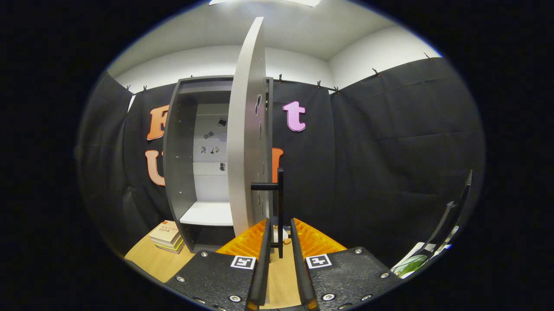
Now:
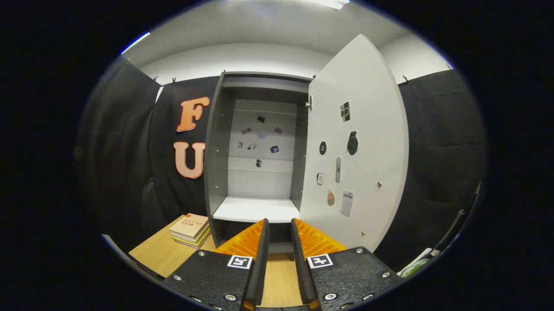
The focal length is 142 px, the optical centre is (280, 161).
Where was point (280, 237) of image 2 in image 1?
hidden
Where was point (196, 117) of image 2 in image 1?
[164, 125]
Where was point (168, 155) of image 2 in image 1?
[141, 164]
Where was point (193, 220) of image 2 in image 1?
[169, 226]
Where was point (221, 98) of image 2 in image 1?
[178, 105]
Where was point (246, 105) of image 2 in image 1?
[207, 109]
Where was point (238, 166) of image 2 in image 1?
[203, 170]
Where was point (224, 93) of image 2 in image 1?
[181, 100]
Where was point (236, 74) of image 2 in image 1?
[193, 79]
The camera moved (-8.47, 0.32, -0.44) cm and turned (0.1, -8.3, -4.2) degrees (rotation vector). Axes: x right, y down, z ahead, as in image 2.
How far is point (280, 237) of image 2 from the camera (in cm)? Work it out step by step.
Match in image 1: hidden, so can't triangulate
Estimated depth ≈ 60.2 cm
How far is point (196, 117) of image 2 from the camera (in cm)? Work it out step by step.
Match in image 1: (164, 125)
Lens distortion: too large to triangulate
Estimated depth ≈ 75.7 cm
